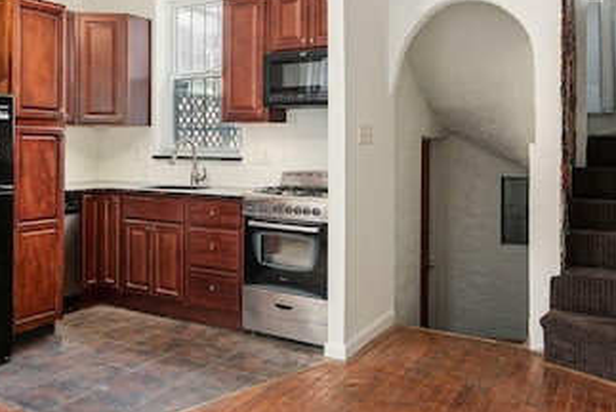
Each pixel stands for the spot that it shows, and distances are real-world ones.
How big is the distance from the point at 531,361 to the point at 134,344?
2.38 metres

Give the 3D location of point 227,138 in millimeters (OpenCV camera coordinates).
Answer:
(-681, -568, 5368)

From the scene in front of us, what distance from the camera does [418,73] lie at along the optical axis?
5145mm

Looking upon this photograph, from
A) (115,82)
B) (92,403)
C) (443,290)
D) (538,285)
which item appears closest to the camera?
(92,403)

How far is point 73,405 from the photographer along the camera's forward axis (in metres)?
3.07

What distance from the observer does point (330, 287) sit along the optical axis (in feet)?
13.2

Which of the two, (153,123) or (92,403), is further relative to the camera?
(153,123)

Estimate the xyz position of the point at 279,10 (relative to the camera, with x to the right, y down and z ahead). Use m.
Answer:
(-0.21, -1.37, 4.53)

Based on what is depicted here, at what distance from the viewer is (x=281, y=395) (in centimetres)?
338

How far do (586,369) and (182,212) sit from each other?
2.63 m

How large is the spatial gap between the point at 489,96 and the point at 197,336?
2.75m

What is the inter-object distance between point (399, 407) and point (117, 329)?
206cm

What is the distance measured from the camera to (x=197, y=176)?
531 cm

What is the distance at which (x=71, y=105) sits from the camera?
16.1 feet

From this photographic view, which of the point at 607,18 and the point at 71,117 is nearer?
the point at 71,117

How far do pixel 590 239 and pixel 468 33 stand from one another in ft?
5.19

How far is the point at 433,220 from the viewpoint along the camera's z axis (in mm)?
6087

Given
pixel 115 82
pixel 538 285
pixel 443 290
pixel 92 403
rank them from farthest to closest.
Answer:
pixel 443 290
pixel 115 82
pixel 538 285
pixel 92 403

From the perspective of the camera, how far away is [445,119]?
5646 millimetres

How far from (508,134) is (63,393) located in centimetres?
377

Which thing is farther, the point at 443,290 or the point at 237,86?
the point at 443,290

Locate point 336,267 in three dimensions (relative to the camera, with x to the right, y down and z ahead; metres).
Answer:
(0.15, 0.37, 4.01)

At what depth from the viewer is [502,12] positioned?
4.61 metres
